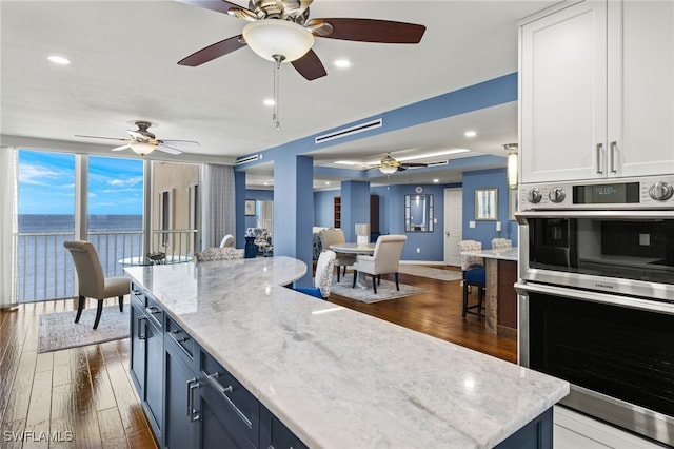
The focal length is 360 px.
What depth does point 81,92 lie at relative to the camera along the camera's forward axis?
328 centimetres

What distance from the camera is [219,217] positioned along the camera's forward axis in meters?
7.03

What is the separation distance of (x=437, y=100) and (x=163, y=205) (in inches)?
281

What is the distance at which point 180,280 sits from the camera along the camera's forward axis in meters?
2.40

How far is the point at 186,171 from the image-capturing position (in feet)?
25.8

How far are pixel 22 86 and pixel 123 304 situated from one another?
3.09m

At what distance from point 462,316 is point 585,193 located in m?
3.19

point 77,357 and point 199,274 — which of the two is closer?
point 199,274

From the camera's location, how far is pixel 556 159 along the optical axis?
1.89m

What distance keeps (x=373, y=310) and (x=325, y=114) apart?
265cm

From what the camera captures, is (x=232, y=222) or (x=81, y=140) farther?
(x=232, y=222)

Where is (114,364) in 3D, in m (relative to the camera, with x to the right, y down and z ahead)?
(-2.00, 1.26, 3.24)

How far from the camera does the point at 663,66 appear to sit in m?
1.56

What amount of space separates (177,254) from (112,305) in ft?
9.88

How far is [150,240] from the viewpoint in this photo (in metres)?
6.36

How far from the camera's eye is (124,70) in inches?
110

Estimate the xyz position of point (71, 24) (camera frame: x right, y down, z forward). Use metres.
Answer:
(-1.58, -1.19, 2.14)

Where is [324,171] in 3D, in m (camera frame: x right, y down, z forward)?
(-0.27, -1.19, 8.07)

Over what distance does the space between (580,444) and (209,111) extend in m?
4.03

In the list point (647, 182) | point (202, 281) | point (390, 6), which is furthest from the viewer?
point (202, 281)

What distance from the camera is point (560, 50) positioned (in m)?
1.89

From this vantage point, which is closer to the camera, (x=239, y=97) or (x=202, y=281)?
(x=202, y=281)

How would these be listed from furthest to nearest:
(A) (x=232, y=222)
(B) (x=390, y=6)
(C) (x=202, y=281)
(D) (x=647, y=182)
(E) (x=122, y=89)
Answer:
(A) (x=232, y=222)
(E) (x=122, y=89)
(C) (x=202, y=281)
(B) (x=390, y=6)
(D) (x=647, y=182)
